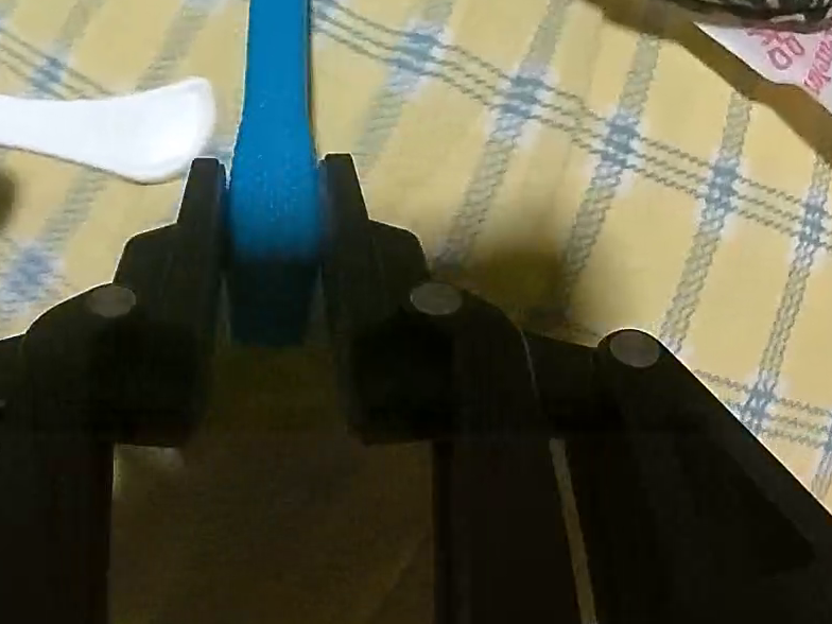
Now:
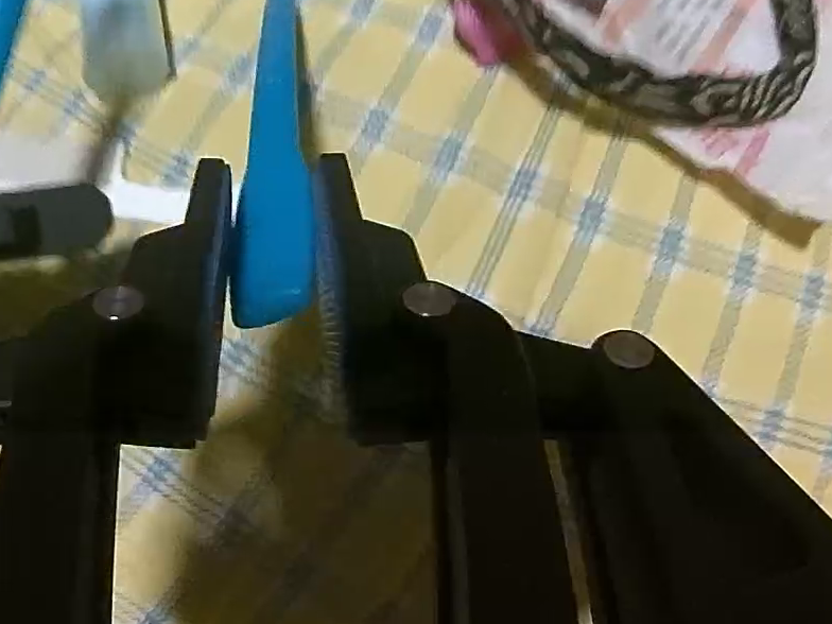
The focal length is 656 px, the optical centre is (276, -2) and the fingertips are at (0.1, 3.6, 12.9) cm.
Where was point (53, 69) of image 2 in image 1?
out of view
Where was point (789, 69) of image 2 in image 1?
out of view
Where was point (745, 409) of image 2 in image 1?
[806, 410]
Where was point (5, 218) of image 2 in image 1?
out of view
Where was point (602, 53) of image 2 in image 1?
out of view
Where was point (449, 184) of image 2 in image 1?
[419, 92]
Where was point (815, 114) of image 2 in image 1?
out of view
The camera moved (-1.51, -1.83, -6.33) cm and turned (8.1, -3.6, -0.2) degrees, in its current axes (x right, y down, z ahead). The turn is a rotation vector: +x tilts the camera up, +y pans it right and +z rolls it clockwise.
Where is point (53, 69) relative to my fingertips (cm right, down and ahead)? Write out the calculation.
In image 1: out of view, so can't triangulate
Estimated depth ≈ 27.7 cm
Right of the camera ≈ -9.8 cm
Down from the camera ≈ 3.1 cm
Offset = (right, down, depth) - fingertips = (-9.8, 3.1, 27.7) - (0.1, 3.6, 12.9) = (-9.9, -0.5, 14.8) cm
Is that point where the fingertips would close? no
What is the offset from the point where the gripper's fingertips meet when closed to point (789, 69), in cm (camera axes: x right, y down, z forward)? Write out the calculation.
In image 1: out of view, so can't triangulate
Estimated depth ≈ 18.1 cm
Right of the camera ≈ 18.4 cm
Down from the camera ≈ 2.6 cm
Offset = (right, down, depth) - fingertips = (18.4, 2.6, 18.1) - (0.1, 3.6, 12.9) = (18.3, -1.0, 5.2) cm
Is that point where the fingertips would close? no
